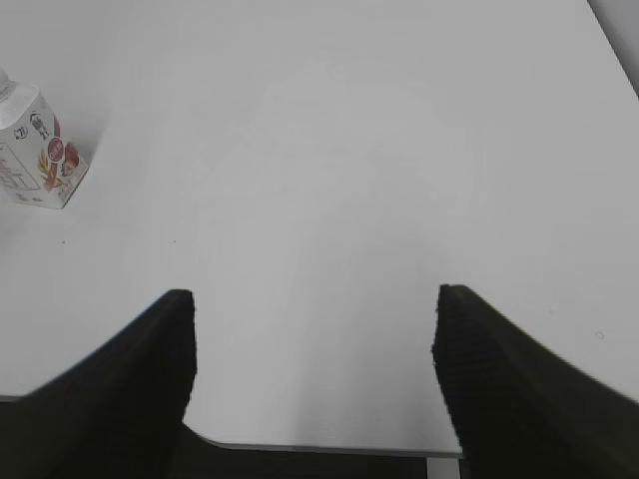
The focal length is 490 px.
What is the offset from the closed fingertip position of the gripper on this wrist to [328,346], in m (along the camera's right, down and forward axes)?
(0.006, 0.065, 0.232)

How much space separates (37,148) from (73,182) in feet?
0.173

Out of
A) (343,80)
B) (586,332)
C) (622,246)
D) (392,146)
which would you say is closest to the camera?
(586,332)

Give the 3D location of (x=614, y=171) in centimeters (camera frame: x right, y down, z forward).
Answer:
(26.2, -4.5, 44.3)

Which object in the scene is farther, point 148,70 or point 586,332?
point 148,70

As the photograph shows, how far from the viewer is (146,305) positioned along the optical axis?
1.238 ft

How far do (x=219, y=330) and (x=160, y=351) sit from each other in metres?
0.276

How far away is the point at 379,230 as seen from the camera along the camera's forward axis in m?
0.413

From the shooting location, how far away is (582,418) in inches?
2.65

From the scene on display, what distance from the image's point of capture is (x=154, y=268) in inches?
15.62

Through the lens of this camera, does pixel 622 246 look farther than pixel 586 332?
Yes

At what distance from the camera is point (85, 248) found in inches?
16.15

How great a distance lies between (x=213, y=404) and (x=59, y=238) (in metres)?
0.204

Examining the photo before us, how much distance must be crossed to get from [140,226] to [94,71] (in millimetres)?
235

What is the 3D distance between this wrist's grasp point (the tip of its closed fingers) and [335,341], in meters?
0.243

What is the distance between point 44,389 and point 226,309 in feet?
0.982

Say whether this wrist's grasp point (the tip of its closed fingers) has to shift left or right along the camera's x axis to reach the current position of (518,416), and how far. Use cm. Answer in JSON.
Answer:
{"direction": "right", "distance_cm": 3.2}

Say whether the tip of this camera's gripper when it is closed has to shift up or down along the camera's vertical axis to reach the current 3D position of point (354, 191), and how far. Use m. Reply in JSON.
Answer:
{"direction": "up", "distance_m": 0.053}

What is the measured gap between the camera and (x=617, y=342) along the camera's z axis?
0.350 m

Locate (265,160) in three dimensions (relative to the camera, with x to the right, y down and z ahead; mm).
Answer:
(-54, -58, 464)

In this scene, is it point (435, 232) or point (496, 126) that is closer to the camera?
point (435, 232)

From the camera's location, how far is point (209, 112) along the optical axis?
50.6cm

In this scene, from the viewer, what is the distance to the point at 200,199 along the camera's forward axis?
1.438ft

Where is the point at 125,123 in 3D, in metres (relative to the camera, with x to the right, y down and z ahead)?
(-0.199, -0.099, 0.500)

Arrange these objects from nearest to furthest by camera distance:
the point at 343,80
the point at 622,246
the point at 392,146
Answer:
the point at 622,246 < the point at 392,146 < the point at 343,80

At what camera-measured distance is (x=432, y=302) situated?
372 millimetres

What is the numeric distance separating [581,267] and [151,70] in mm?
472
